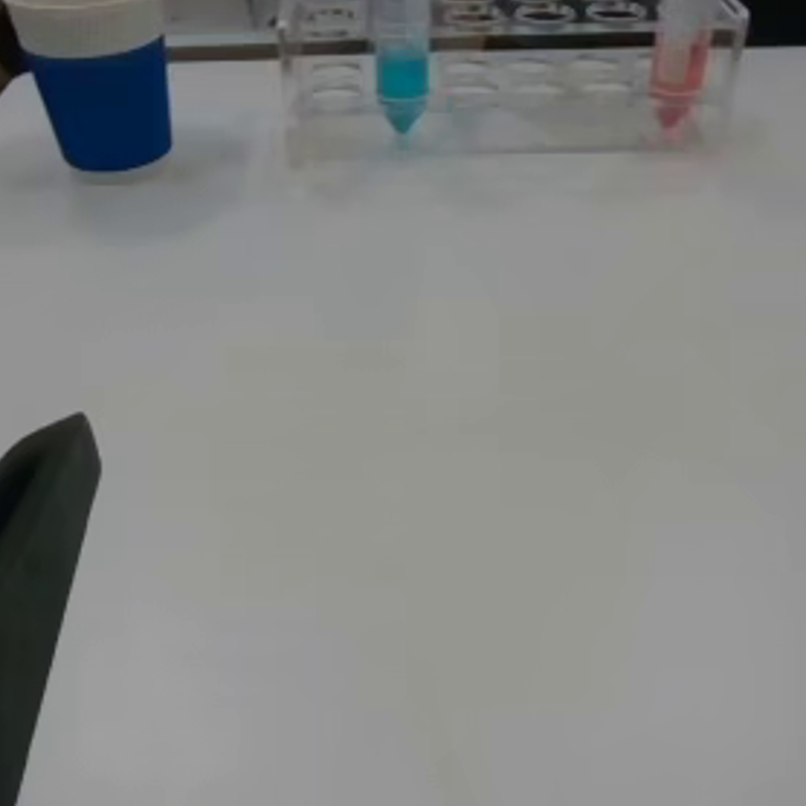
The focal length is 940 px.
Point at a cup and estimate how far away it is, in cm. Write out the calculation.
Position in the image: (120, 102)
Edges: (32, 73), (165, 64)
Size in pixels = sqrt((165 - 32)^2 + (73 - 64)^2) = 133 px
Actual size: about 6.4 cm
Depth = focal length * actual size / size in pixels = 940 * 6.4 / 133 = 45.2 cm
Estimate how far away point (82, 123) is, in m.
0.472
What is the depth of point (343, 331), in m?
0.392
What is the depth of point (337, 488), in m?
0.324
